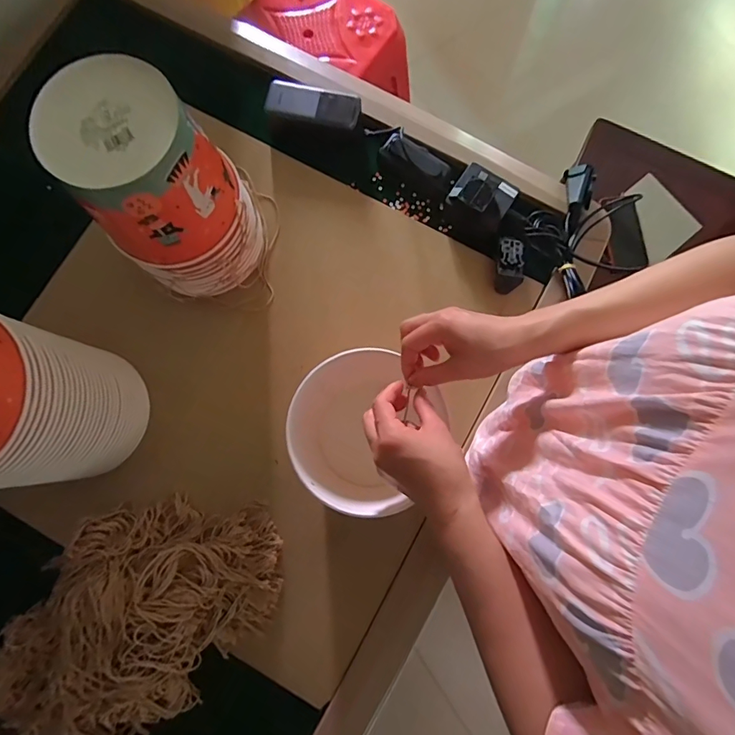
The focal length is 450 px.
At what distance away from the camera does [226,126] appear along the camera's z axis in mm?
655

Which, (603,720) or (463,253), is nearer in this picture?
(603,720)

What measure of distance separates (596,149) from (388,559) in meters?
0.953

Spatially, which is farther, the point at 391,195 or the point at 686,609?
the point at 391,195

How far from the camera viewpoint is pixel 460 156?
24.74 inches

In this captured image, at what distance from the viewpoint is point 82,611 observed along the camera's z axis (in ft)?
1.507

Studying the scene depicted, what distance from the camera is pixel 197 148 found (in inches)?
16.65

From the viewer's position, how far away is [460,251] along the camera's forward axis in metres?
0.616

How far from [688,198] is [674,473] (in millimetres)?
1001

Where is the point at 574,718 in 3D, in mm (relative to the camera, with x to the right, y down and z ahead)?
(132, 223, 283)

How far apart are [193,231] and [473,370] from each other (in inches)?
12.59

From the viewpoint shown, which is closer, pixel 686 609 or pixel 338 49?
pixel 686 609

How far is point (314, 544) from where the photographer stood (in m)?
0.552

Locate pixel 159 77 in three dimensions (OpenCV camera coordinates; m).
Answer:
(-0.186, -0.260, 0.399)

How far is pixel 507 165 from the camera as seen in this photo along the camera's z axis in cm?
63.8

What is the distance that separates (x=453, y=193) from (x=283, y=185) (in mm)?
238

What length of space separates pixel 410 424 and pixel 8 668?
0.524 metres

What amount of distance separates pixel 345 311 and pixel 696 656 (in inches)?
19.47

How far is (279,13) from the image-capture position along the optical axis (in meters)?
0.888

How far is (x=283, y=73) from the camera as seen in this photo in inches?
26.15

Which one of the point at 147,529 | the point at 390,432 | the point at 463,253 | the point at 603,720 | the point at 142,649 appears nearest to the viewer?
the point at 603,720

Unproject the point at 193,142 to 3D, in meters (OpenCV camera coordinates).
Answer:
(-0.162, -0.209, 0.414)

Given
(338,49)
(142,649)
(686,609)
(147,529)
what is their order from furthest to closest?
(338,49), (147,529), (142,649), (686,609)
